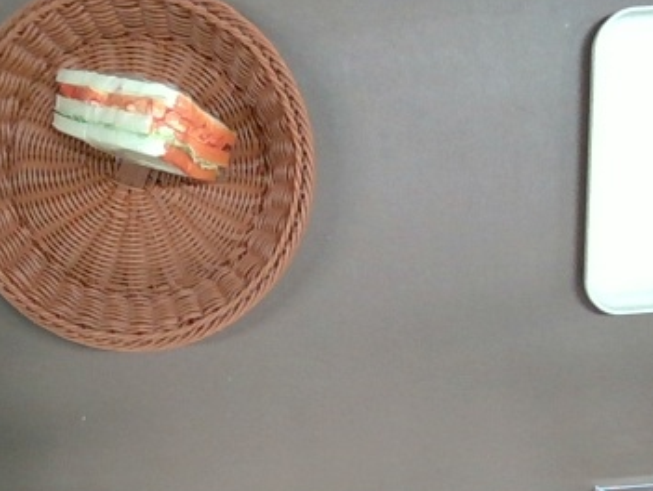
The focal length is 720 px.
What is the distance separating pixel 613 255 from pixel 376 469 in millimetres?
293

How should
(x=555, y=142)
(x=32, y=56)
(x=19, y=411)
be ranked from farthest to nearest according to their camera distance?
1. (x=555, y=142)
2. (x=19, y=411)
3. (x=32, y=56)

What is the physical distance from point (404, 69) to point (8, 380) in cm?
44.9

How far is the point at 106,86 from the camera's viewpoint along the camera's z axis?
0.528 metres

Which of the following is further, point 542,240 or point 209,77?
point 542,240

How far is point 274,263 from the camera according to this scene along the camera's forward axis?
1.948 feet

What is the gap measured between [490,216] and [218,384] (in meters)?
0.289

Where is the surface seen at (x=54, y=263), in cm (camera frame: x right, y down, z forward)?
(-23.5, 1.5, 60.3)

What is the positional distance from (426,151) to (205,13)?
22.5cm

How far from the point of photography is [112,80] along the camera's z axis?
0.529m

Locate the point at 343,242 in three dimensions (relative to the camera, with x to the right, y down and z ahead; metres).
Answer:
(0.014, -0.001, 0.658)

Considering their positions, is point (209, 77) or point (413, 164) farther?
point (413, 164)

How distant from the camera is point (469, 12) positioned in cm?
65.2

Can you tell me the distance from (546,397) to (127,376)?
1.297ft

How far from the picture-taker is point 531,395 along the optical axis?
70.0 cm

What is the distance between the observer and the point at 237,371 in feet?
2.151

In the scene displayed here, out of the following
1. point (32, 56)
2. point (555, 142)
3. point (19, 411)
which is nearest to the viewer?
point (32, 56)

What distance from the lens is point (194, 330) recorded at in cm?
58.8

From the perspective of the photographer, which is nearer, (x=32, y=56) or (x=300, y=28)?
(x=32, y=56)

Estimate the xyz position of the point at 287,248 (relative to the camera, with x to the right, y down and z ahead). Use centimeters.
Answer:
(-3.3, 0.3, 59.4)

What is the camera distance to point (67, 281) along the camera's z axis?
23.74 inches

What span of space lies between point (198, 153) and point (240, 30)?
0.102 m

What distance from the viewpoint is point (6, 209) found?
1.922 ft
